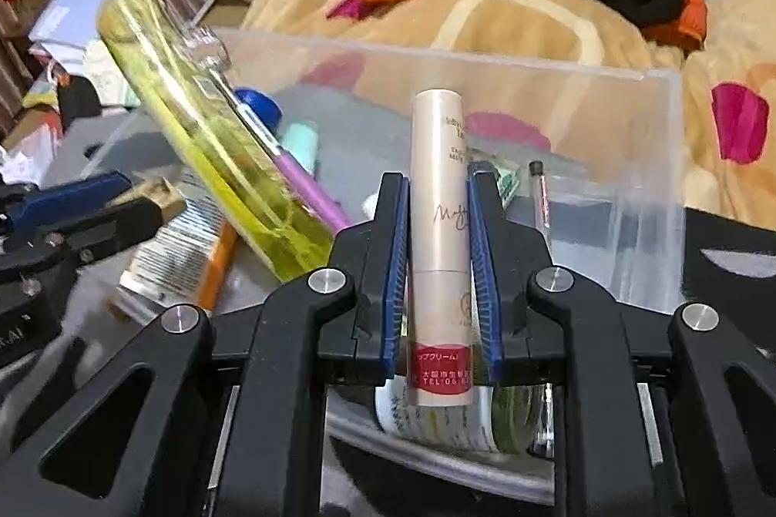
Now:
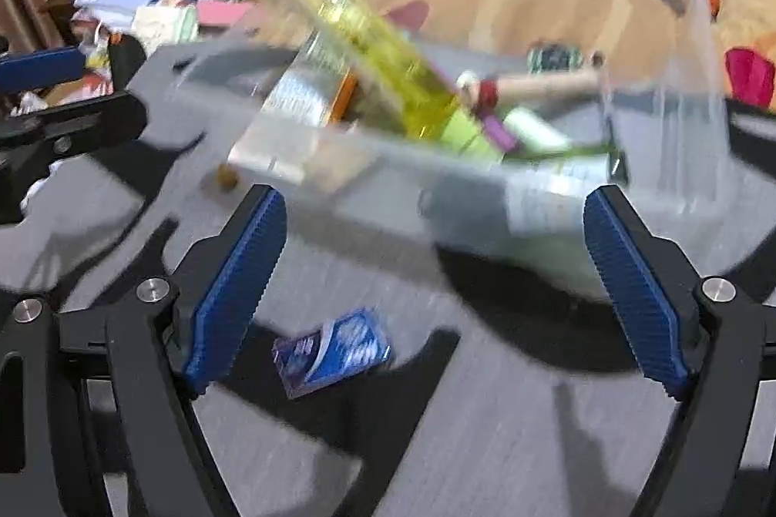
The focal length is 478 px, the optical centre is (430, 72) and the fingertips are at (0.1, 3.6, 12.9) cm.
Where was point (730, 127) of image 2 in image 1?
[702, 259]
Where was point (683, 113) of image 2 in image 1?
[644, 242]
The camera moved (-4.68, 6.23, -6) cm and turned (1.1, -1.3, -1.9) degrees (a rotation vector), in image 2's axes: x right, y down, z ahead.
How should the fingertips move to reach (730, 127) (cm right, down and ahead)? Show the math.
Same point in image 1: (702, 259)
Lens distortion: too large to triangulate
Depth by eye ≈ 23.1 cm
Right of the camera ≈ 17.1 cm
Down from the camera ≈ 3.1 cm
Offset = (right, down, depth) − fingertips = (17.1, 3.1, 23.1) − (0.1, 3.6, 12.9) = (17.0, -0.5, 10.2) cm
Is that point where the fingertips would close? no
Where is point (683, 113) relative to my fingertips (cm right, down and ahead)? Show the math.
Same point in image 1: (644, 242)
Lens distortion: too large to triangulate
Depth by eye ≈ 23.9 cm
Right of the camera ≈ 14.1 cm
Down from the camera ≈ 2.3 cm
Offset = (right, down, depth) − fingertips = (14.1, 2.3, 23.9) − (0.1, 3.6, 12.9) = (14.0, -1.3, 11.0) cm
Is that point where the fingertips would close? no
